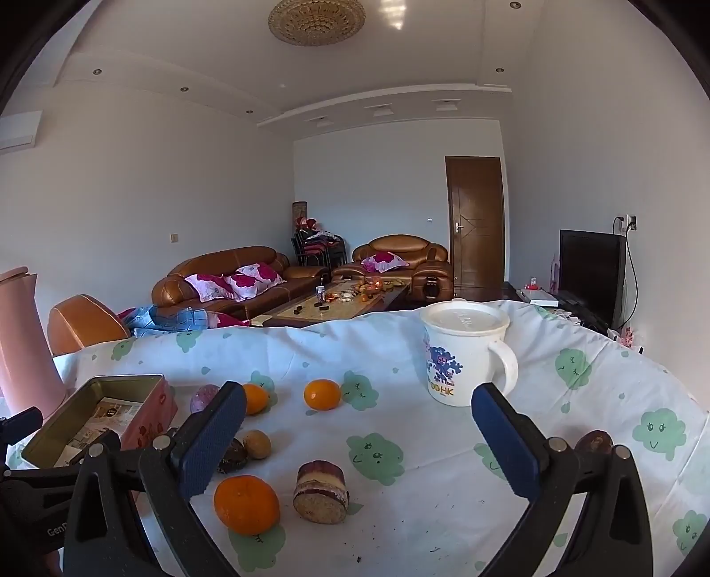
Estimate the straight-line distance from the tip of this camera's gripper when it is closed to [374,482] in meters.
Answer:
0.12

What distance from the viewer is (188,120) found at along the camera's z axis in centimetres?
220.5

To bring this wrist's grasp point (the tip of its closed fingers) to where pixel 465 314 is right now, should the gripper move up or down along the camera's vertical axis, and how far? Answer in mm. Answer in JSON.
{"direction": "up", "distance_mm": 26}

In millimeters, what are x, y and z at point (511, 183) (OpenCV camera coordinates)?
(2266, -1806, 3273)

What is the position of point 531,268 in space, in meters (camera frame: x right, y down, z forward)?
(2.117, -0.454, 2.837)

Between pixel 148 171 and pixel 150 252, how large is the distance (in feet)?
2.81

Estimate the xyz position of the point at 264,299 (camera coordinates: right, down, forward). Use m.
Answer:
(-0.894, -0.062, 2.493)

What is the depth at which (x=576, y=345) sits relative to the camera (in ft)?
0.86

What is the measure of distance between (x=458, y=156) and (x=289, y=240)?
3093 mm

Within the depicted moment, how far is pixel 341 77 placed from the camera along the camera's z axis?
240.5cm

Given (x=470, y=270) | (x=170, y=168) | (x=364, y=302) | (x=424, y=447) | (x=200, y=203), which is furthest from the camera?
(x=470, y=270)

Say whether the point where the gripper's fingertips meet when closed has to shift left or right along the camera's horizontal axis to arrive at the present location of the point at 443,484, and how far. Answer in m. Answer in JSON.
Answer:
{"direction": "right", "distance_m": 0.066}

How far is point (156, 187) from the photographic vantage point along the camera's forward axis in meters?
2.05

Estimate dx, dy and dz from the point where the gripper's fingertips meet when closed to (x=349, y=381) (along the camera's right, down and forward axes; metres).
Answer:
(-0.012, 0.059, 0.207)

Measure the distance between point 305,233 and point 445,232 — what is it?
7.202 ft

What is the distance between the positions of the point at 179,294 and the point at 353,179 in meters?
3.25

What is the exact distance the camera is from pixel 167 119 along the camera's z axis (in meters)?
1.93

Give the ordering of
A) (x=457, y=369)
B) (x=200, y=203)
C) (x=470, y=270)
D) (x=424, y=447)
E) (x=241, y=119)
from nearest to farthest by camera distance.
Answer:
(x=424, y=447)
(x=457, y=369)
(x=200, y=203)
(x=241, y=119)
(x=470, y=270)

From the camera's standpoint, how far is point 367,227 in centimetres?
431.5

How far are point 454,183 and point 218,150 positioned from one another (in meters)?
3.47

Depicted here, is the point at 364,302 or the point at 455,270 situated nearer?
the point at 364,302

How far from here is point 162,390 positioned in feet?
0.82

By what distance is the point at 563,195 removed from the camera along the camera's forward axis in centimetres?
176.7

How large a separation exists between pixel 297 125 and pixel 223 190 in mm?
1734

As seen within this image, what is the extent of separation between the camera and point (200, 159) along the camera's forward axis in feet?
8.34

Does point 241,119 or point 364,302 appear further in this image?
point 241,119

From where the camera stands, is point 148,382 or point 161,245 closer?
point 148,382
